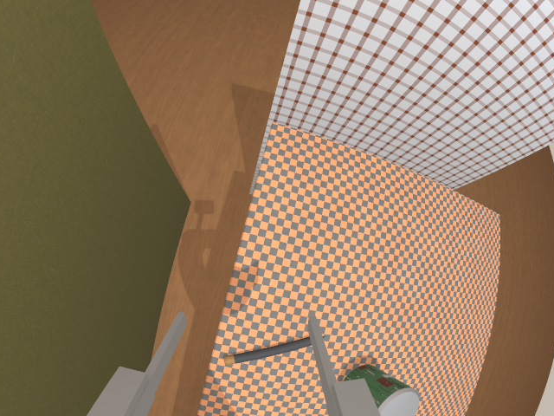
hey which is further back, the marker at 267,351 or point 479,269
point 479,269

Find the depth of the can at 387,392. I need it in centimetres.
22.4 cm

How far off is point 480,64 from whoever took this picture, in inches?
10.3 in

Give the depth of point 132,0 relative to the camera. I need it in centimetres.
145.7 cm

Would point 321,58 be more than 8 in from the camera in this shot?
yes

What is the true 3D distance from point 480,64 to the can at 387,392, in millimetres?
499 mm

